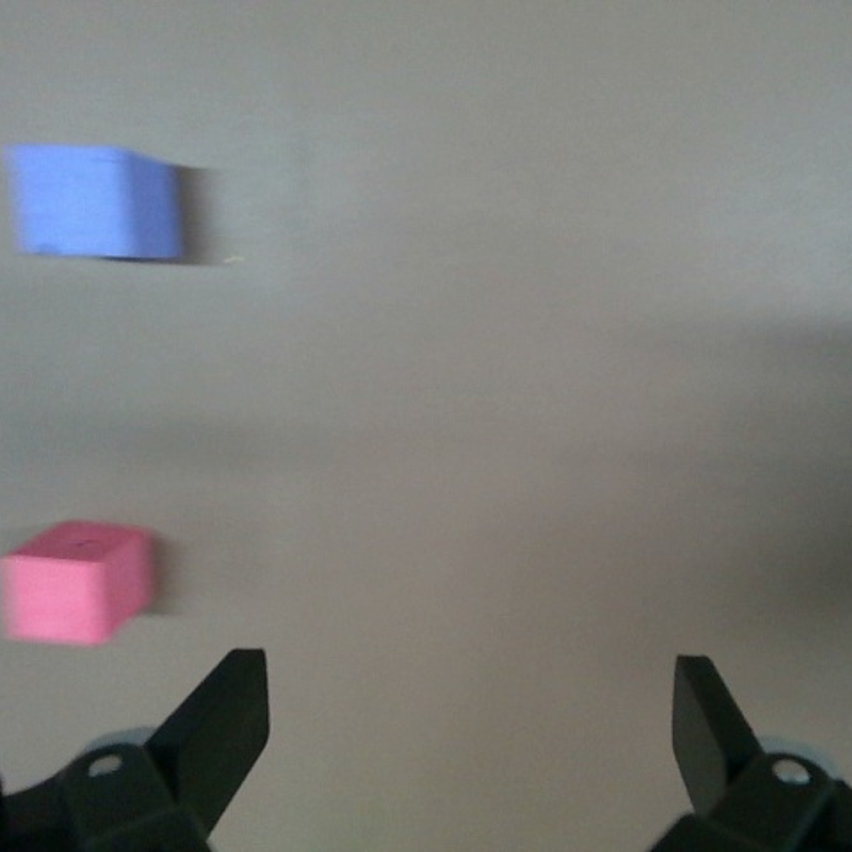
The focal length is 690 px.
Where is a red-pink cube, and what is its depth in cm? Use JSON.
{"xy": [75, 581], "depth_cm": 44.1}
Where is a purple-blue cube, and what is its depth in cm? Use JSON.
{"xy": [94, 203], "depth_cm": 38.4}
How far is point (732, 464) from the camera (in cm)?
48.2
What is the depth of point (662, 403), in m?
0.47
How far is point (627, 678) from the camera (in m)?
0.52
